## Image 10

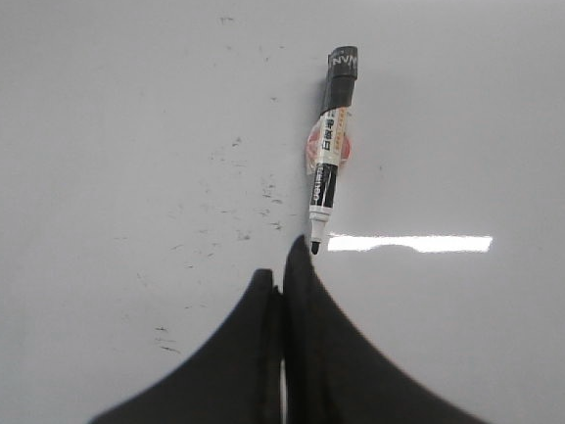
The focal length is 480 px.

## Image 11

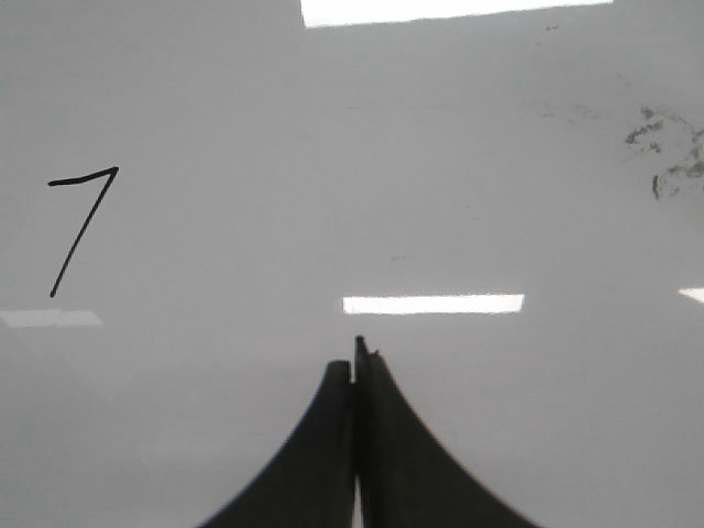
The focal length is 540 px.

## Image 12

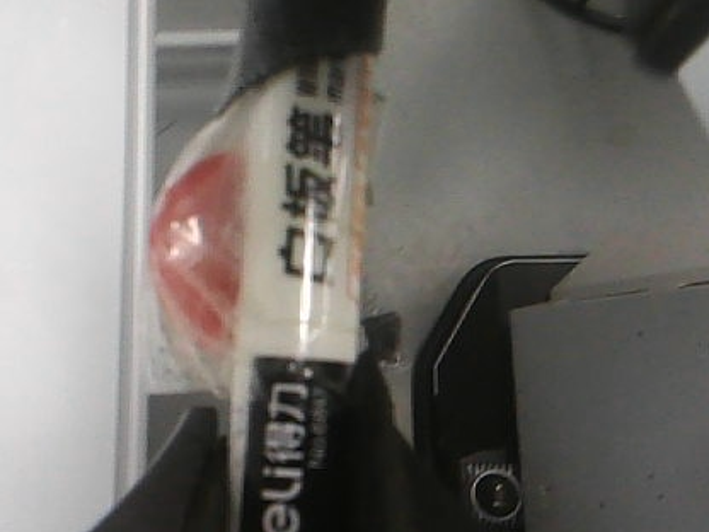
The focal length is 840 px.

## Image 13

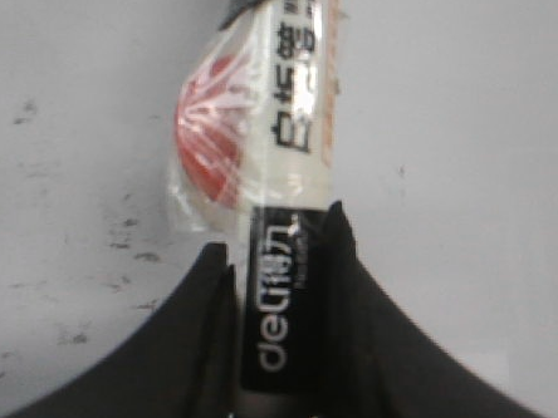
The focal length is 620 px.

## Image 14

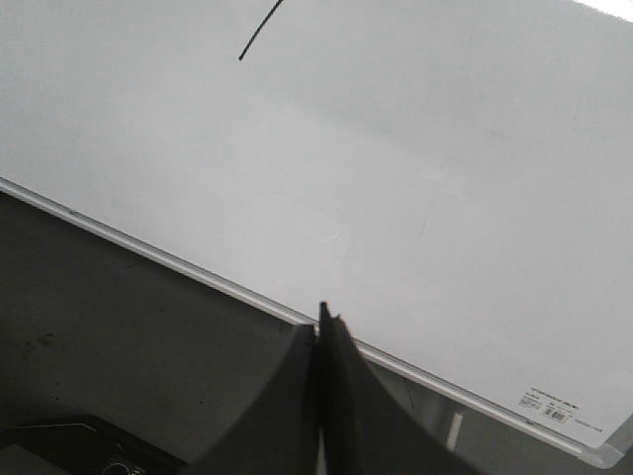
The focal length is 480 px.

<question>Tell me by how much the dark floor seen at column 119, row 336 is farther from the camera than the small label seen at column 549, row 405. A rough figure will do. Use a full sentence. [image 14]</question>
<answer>Along the optical axis, the dark floor seen at column 119, row 336 lies beyond the small label seen at column 549, row 405 by 52 cm.</answer>
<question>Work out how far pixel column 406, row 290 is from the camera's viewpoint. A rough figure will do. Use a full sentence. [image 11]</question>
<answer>The camera sees pixel column 406, row 290 at a depth of 33 cm.</answer>
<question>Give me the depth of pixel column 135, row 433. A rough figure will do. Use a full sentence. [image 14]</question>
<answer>From where the picture was taken, pixel column 135, row 433 is about 95 cm away.</answer>
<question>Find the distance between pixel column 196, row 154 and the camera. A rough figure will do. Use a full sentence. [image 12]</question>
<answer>The camera's distance to pixel column 196, row 154 comes out to 11 cm.</answer>
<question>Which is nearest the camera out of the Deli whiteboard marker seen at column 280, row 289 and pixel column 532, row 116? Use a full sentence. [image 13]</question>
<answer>Checking the Deli whiteboard marker seen at column 280, row 289 against pixel column 532, row 116, the one with less depth is the Deli whiteboard marker seen at column 280, row 289.</answer>
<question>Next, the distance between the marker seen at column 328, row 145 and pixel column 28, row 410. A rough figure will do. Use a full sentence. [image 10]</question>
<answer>The real-world distance between the marker seen at column 328, row 145 and pixel column 28, row 410 is approximately 26 cm.</answer>
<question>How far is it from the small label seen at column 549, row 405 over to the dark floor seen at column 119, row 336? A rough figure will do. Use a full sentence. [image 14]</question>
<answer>The actual distance between the small label seen at column 549, row 405 and the dark floor seen at column 119, row 336 is close to 82 cm.</answer>
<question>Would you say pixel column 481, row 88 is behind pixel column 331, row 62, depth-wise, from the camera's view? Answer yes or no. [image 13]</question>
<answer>Yes</answer>
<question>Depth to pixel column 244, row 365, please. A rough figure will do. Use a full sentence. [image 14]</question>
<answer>From where the picture was taken, pixel column 244, row 365 is about 101 cm away.</answer>
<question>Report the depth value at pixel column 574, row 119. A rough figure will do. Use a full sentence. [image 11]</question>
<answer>Pixel column 574, row 119 is at a depth of 33 cm.</answer>
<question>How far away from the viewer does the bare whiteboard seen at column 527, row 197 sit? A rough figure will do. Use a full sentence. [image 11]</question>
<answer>The bare whiteboard seen at column 527, row 197 sits 33 cm from the camera.</answer>
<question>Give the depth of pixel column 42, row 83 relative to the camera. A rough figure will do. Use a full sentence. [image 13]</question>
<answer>Measured from the camera, pixel column 42, row 83 is 16 cm away.</answer>
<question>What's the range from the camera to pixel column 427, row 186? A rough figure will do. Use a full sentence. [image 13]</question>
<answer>In camera coordinates, pixel column 427, row 186 has a depth of 17 cm.</answer>
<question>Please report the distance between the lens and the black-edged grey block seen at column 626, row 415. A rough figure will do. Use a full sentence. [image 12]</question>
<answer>By my estimate, the black-edged grey block seen at column 626, row 415 is 66 cm from the camera.</answer>
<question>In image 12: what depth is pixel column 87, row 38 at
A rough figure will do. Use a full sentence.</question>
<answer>Looking through the camera, pixel column 87, row 38 is about 34 cm away.</answer>
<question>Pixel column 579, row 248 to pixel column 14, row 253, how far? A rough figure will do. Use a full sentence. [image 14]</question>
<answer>Pixel column 14, row 253 lies at a distance from pixel column 579, row 248 of about 102 cm.</answer>
